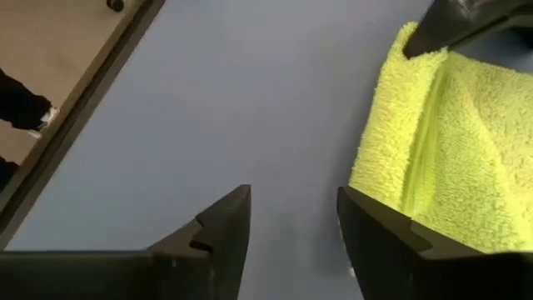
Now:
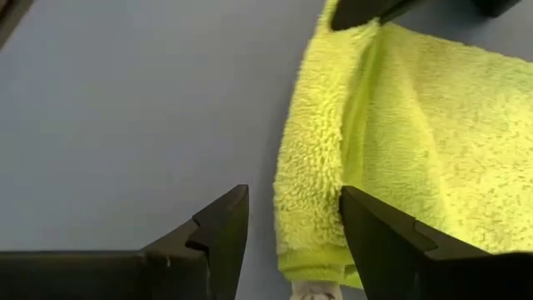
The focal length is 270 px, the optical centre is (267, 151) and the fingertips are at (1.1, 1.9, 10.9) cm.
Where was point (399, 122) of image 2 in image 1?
[465, 135]
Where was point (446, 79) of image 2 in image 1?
[502, 100]
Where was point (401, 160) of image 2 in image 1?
[470, 166]
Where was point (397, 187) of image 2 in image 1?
[467, 189]
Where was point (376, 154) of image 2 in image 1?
[444, 161]
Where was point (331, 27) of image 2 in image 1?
[404, 53]
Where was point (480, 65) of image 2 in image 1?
[530, 89]
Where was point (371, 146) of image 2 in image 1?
[439, 154]
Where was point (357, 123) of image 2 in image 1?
[428, 134]
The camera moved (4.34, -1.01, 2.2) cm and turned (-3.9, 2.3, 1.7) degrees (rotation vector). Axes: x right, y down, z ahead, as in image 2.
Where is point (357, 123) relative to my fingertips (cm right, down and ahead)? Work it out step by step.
In image 1: (428, 134)
Lens distortion: small
Without the rotation = (428, 134) rotated by (3.9, -2.3, -1.7) degrees = (414, 111)
Parallax in x = 414 - 357 = 57 px
Pixels from centre = 414 - 267 = 147 px
Depth = (focal length * move right - pixels from centre * move ahead) / parallax = (270 * 4.34 - 147 * 2.2) / 57 = (1171.8 - 323.4) / 57 = 848.4 / 57 = 14.9 cm
Right of the camera = (x - centre x) * depth / focal length = (357 - 267) * 14.9 / 270 = 5.0 cm
Down from the camera = (y - centre y) * depth / focal length = (123 - 151) * 14.9 / 270 = -1.5 cm
From the fingertips = (right, down, depth) - fingertips = (5.0, -1.5, 14.9) - (1.1, 1.9, 10.9) = (3.9, -3.4, 4.0) cm
Between the fingers? no
